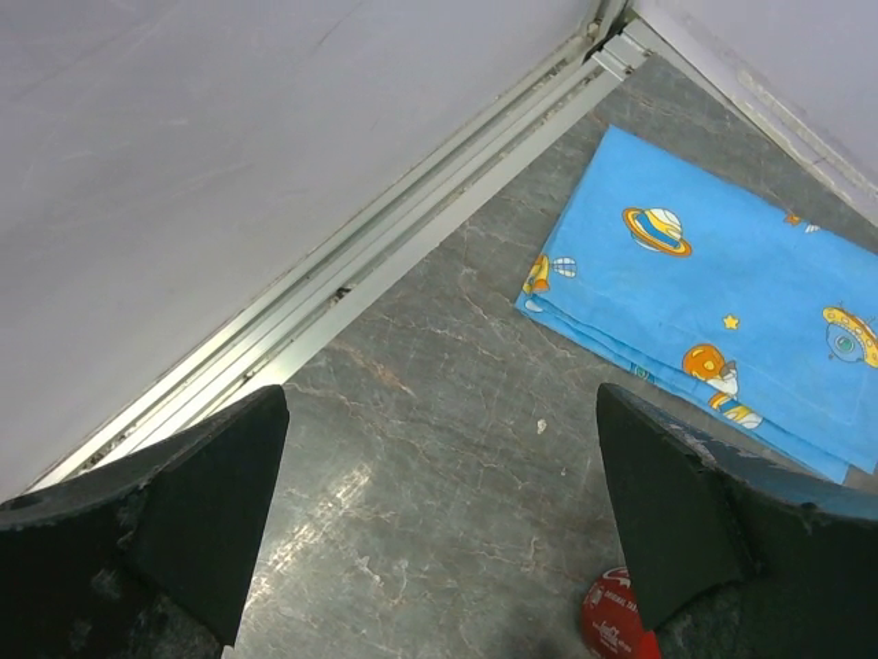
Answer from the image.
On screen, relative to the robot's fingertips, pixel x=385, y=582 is lower.
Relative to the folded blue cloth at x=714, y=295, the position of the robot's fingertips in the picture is lower.
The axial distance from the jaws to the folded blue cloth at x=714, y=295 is 8 inches.
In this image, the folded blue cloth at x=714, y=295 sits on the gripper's right.
